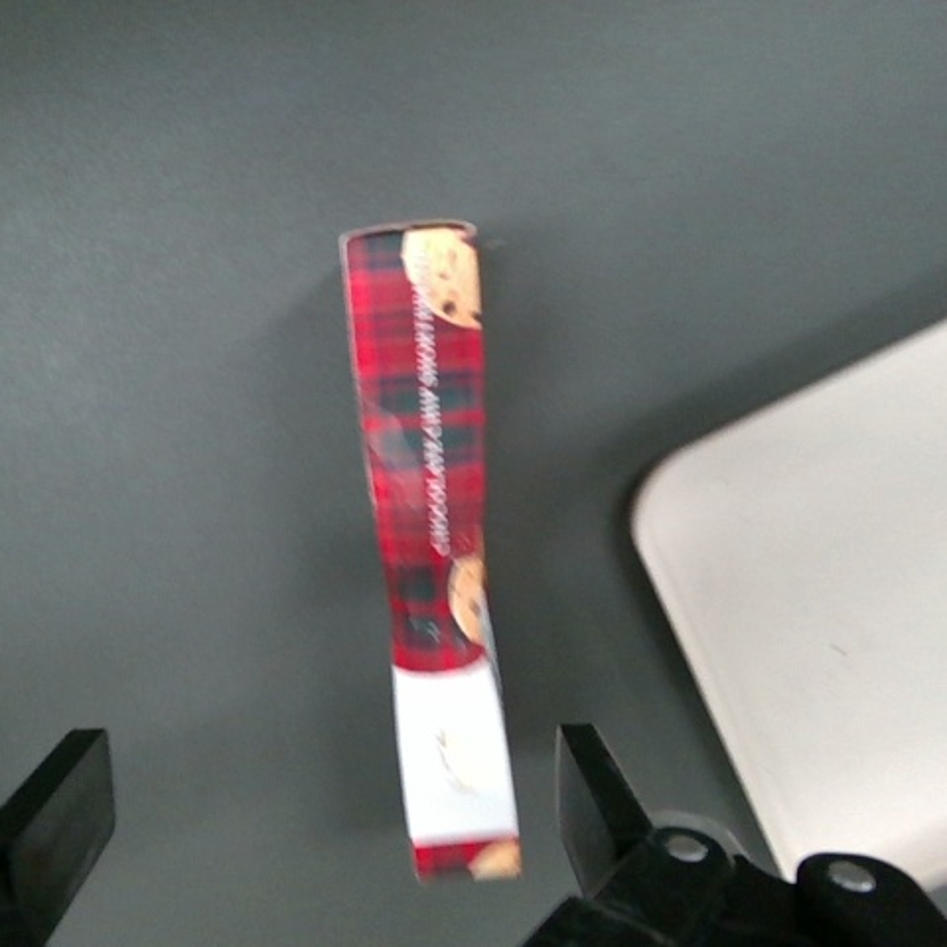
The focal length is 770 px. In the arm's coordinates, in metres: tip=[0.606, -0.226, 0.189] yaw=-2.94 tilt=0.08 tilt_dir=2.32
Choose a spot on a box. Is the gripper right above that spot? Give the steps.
Box: at (435, 517)
Going straight down, the gripper lands at: (338, 505)
Error right in the image ≈ 0.033 m
Error up in the image ≈ 0.020 m
Image right, in the arm's axes = (cos(yaw), sin(yaw)) = (cos(-2.94), sin(-2.94)) = (-0.980, -0.200)
Image up, in the arm's axes = (-sin(yaw), cos(yaw)) = (0.200, -0.980)
Move = error right × image right + error up × image up = 0.033 × (-0.980, -0.200) + 0.020 × (0.200, -0.980) = (-0.028, -0.026) m
Goal = tip + move = (0.606, -0.226) + (-0.028, -0.026) = (0.578, -0.252) m
Distance to move = √((-0.028)² + (-0.026)²) = 0.038 m
Lined up (within 0.02 m)? 0.038 ≥ 0.02, so no
